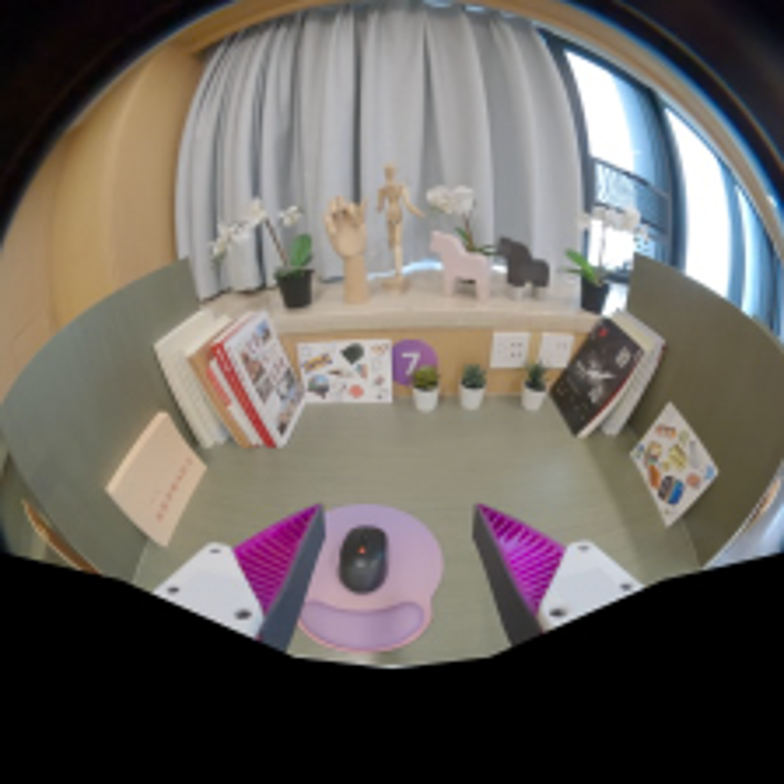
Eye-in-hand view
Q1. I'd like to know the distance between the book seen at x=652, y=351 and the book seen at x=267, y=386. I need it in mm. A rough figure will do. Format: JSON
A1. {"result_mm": 792}

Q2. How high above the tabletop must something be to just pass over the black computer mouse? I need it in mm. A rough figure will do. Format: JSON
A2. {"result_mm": 53}

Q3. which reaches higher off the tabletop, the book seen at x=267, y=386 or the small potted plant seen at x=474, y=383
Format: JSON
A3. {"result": "book"}

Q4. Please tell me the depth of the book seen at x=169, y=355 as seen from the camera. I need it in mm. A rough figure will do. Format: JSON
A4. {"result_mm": 473}

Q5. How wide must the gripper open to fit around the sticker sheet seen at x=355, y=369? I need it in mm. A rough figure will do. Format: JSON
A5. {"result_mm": 133}

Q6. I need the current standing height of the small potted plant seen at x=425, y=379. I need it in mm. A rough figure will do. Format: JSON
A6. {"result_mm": 97}

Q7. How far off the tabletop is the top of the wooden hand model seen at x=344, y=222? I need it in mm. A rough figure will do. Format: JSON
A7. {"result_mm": 437}

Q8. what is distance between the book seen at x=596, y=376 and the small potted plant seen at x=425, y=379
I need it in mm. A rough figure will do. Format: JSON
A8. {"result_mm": 389}

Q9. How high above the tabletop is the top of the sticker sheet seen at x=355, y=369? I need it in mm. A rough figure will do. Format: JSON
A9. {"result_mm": 133}

